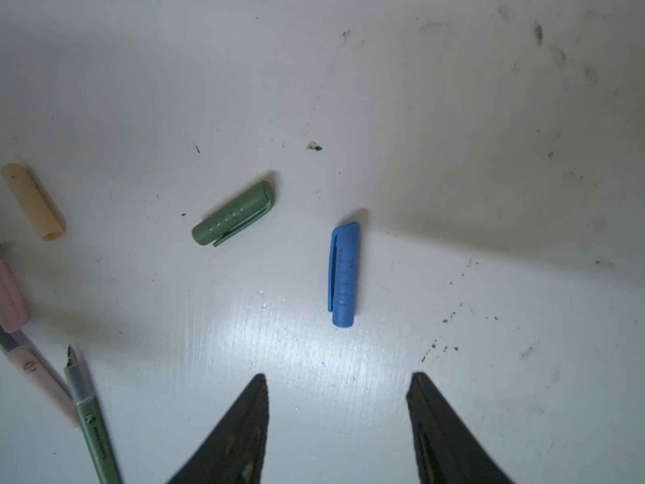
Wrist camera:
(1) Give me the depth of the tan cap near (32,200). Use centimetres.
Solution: About 21.0 cm.
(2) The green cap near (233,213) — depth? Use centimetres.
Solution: I'd estimate 16.8 cm.
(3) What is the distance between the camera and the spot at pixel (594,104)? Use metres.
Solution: Estimated at 0.122 m.
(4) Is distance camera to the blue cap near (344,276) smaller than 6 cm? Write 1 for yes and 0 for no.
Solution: 0
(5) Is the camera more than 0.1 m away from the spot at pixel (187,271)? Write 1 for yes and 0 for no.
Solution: 1
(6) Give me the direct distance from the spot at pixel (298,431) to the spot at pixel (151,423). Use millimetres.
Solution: Somewhere around 122 mm.
